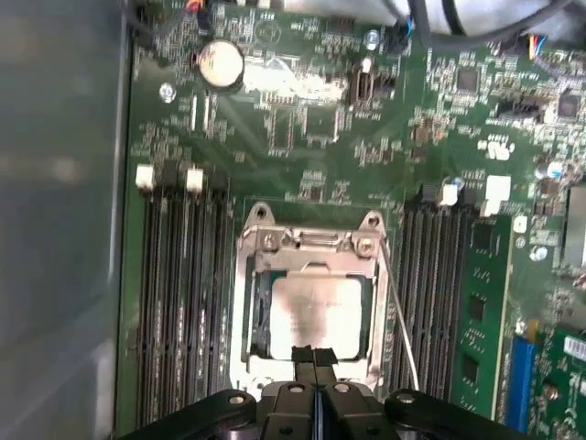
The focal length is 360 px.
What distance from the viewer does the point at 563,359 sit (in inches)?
6.61

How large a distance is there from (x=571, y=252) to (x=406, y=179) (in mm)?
99

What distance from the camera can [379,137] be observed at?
0.181 meters

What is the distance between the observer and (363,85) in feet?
0.547

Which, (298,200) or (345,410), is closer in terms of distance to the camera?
(345,410)

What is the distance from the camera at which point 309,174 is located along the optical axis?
17.8 cm

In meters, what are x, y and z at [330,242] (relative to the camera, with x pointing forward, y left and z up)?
(0.175, -0.018, -0.009)

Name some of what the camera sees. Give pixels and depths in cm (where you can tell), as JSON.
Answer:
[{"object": "thin lever wire", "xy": [401, 319]}, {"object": "green board", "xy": [302, 137], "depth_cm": 17.7}, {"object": "cpu", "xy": [317, 316], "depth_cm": 17.4}]

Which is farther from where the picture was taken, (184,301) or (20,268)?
(184,301)

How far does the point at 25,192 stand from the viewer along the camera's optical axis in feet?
0.323

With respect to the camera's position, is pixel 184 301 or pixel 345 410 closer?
pixel 345 410

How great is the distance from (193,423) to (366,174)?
133 mm

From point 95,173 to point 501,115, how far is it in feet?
0.642

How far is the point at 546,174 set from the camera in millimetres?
190

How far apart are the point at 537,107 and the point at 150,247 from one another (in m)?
0.201

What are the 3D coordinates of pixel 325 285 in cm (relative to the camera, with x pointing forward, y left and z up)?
(17.4, -1.6, -2.9)

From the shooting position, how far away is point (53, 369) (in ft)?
0.397

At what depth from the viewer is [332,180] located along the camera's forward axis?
180 mm
